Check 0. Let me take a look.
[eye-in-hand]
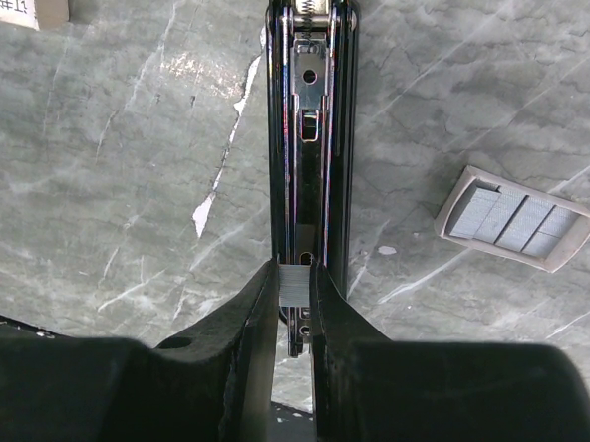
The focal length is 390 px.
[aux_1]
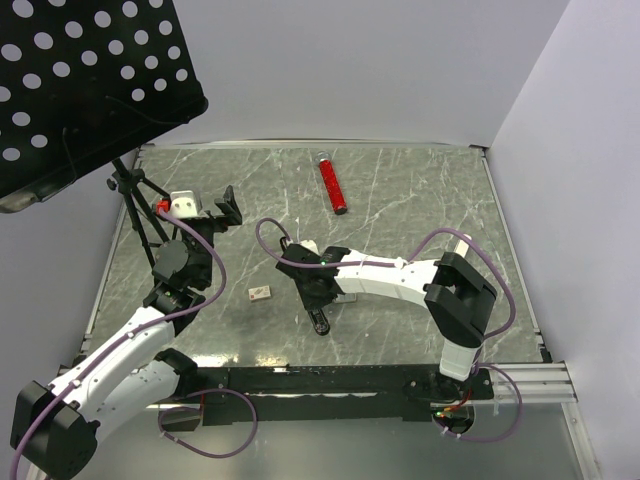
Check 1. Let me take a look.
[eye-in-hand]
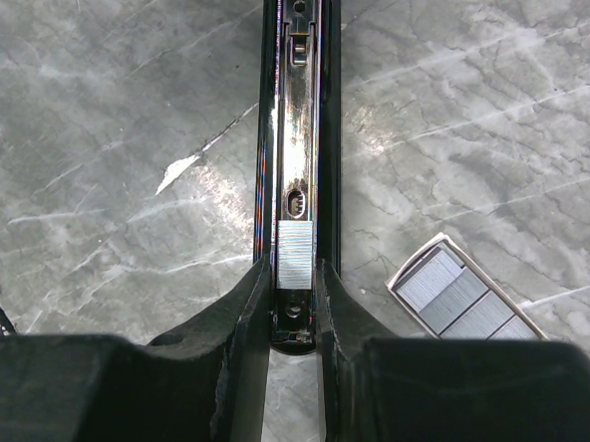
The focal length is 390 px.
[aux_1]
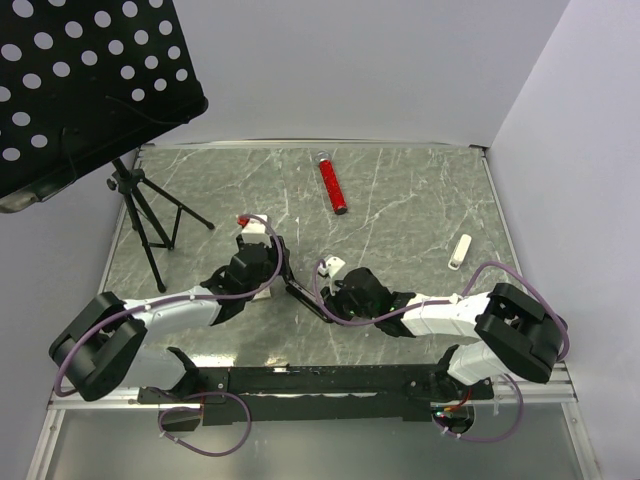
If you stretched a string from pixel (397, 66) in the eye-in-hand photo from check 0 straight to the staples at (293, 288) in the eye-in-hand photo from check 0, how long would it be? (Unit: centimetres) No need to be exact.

Roughly 9 centimetres in a straight line.

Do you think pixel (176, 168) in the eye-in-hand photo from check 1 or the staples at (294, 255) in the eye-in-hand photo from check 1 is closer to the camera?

The nearer one is the staples at (294, 255) in the eye-in-hand photo from check 1.

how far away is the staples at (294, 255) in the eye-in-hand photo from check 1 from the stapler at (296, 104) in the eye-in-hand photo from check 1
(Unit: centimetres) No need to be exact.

Somewhere around 5 centimetres.

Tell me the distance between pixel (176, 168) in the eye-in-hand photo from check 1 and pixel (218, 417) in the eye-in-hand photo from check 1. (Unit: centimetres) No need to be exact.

It's about 14 centimetres.

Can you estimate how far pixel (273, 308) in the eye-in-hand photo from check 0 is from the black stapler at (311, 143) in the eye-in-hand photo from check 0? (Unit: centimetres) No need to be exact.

~6 centimetres

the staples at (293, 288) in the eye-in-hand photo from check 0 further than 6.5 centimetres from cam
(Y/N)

Y

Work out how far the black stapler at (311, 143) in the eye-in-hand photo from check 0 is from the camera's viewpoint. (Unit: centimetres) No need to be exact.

14 centimetres or so.

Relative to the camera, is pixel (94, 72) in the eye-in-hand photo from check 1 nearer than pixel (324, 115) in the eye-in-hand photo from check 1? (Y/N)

N

